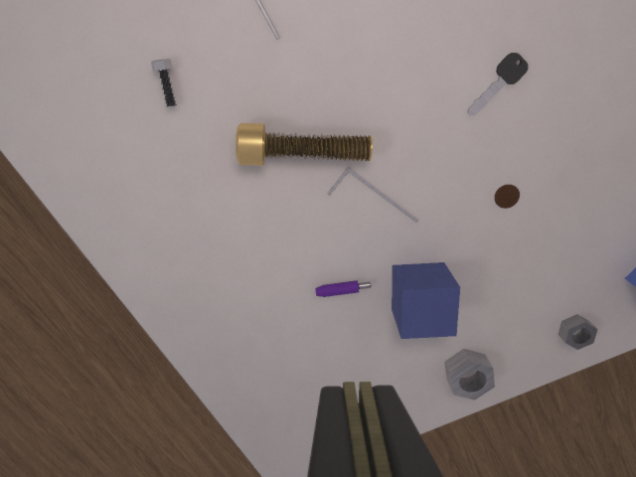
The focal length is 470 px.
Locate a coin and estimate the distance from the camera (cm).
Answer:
(507, 196), 38.0 cm

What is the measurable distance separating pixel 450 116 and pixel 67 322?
3.717ft

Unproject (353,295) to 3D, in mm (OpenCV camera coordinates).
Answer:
(31, 51, 414)

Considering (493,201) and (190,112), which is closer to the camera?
(190,112)

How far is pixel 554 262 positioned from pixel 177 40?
1.160ft

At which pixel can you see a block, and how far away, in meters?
(424, 300), 0.366 meters

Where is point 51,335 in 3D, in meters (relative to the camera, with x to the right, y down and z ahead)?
(-0.683, 0.248, 1.176)

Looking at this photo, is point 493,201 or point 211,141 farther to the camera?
point 493,201

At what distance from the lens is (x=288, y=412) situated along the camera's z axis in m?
0.463

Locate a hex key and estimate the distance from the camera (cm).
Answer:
(373, 188), 37.3 cm

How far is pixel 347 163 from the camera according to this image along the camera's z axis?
368 millimetres

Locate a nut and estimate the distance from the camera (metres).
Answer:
(473, 382), 0.443 metres

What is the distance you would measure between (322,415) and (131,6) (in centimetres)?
33.6

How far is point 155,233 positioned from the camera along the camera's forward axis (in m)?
0.386

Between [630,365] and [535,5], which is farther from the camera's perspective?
[630,365]

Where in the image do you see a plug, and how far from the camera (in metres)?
[341,288], 0.399 metres

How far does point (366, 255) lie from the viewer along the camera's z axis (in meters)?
0.399

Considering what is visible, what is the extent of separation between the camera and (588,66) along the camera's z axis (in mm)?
345

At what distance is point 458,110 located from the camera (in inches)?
13.97

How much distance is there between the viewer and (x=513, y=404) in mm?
1300

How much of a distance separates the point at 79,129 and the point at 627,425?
1.575 meters

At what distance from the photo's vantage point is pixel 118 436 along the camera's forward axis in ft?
4.298

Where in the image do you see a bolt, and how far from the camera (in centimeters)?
[265, 144], 33.7 centimeters
